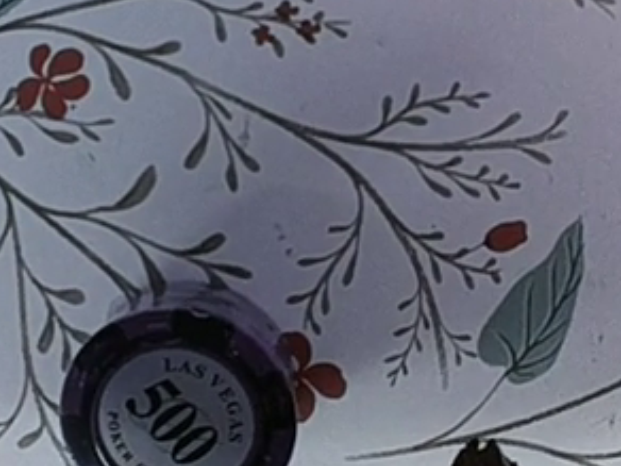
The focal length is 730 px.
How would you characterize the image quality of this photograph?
Somewhat soft and grainy, with muted colors.
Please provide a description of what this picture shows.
A dark-rimmed poker chip marked 500 lies at the lower left on a pale surface decorated with branches, leaves and red flowers.
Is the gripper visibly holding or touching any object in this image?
No object is visibly held in the gripper.
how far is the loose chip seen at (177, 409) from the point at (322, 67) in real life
The 3D distance between the point at (322, 67) and the loose chip seen at (177, 409) comes to 0.068 metres.
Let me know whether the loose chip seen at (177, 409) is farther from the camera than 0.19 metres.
Nope.
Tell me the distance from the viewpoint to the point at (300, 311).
Along the camera's viewing axis, the point at (300, 311) is 0.139 metres out.
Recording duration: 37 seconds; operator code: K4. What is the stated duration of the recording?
37 seconds
